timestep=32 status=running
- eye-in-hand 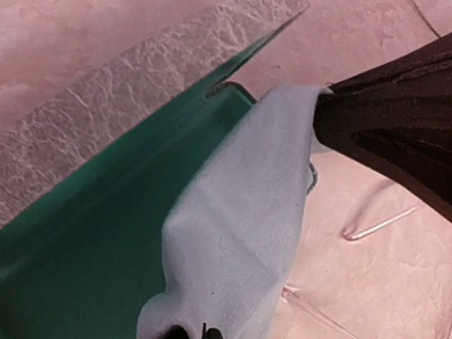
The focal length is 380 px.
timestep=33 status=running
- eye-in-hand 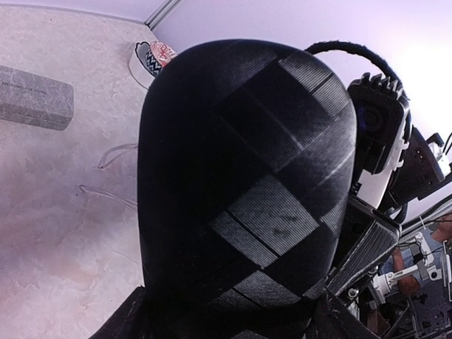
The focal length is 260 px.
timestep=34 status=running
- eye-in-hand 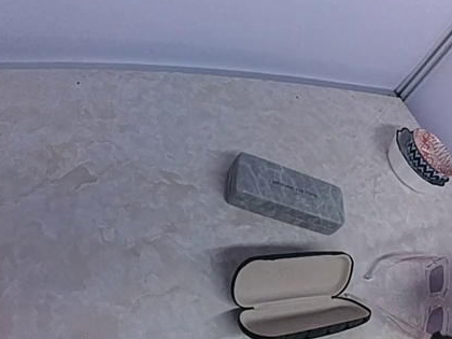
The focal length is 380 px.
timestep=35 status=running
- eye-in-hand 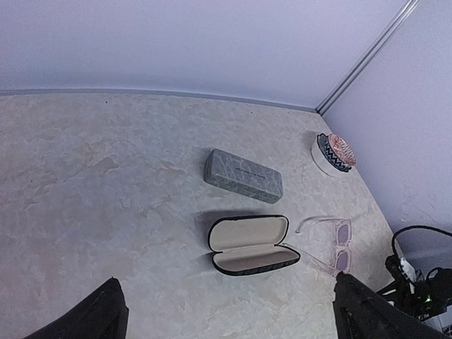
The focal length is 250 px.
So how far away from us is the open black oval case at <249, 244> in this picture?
16.4 inches
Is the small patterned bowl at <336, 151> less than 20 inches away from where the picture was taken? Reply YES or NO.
NO
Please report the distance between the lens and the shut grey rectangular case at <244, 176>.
18.8 inches
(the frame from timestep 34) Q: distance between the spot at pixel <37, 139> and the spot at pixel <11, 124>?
1.7 inches
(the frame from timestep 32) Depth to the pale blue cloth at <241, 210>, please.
4.1 inches
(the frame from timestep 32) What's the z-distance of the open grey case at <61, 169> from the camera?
2.9 inches
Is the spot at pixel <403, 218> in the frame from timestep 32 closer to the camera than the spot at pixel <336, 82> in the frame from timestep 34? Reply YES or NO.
YES
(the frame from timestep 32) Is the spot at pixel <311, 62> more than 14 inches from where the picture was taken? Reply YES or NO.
NO
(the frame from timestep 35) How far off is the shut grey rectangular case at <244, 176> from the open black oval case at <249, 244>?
5.1 inches
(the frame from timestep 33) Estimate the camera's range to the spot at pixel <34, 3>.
14.8 inches
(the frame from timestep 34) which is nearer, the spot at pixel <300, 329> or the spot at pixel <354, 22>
the spot at pixel <300, 329>
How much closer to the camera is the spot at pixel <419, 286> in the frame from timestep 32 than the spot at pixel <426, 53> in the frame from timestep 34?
24.7 inches
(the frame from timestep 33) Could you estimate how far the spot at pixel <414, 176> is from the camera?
7.3 inches
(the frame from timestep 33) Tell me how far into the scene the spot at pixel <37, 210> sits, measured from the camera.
9.5 inches
